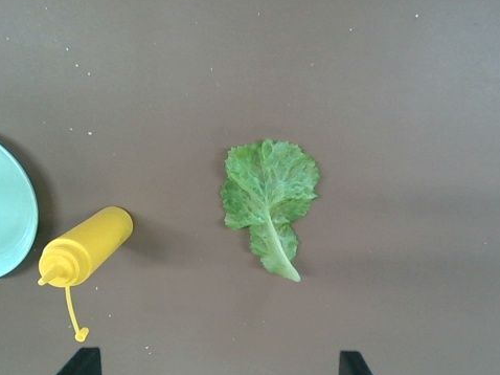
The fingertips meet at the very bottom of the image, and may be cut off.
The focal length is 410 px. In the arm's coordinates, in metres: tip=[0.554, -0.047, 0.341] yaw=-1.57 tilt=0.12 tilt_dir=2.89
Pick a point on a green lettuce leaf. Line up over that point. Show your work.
Green lettuce leaf: pixel (267, 192)
Spot straight below the gripper: (247, 198)
Offset right in the image ≈ 0.024 m
Offset up in the image ≈ 0.008 m
Image right, in the arm's axes = (cos(yaw), sin(yaw)) = (cos(-1.57), sin(-1.57)) = (0.001, -1.000)
Image up, in the arm's axes = (-sin(yaw), cos(yaw)) = (1.000, 0.001)
Move = offset right · image right + offset up · image up = 0.024 · (0.001, -1.000) + 0.008 · (1.000, 0.001) = (0.008, -0.024) m
Goal = tip + move = (0.554, -0.047) + (0.008, -0.024) = (0.562, -0.071) m
Distance to move = √(0.008² + (-0.024)²) = 0.025 m
Lined up to begin with (within 0.02 m)? 0.025 ≥ 0.02, so no
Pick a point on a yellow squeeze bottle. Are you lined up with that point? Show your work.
Yellow squeeze bottle: pixel (76, 252)
Spot straight below the gripper: (247, 198)
Offset right in the image ≈ -0.153 m
Offset up in the image ≈ -0.026 m
Image right, in the arm's axes = (cos(yaw), sin(yaw)) = (cos(-1.57), sin(-1.57)) = (0.001, -1.000)
Image up, in the arm's axes = (-sin(yaw), cos(yaw)) = (1.000, 0.001)
Move = offset right · image right + offset up · image up = -0.153 · (0.001, -1.000) + (-0.026) · (1.000, 0.001) = (-0.026, 0.153) m
Goal = tip + move = (0.554, -0.047) + (-0.026, 0.153) = (0.528, 0.106) m
Distance to move = √((-0.026)² + 0.153²) = 0.155 m
Lined up (within 0.02 m)? 0.155 ≥ 0.02, so no
